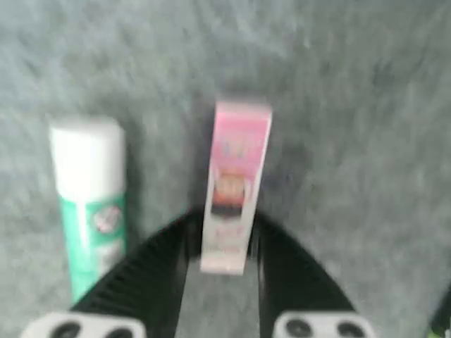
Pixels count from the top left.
Report the depth value at the small pink packet @ (242, 123). Roughly is fine. Write numbers in words. nine centimetres
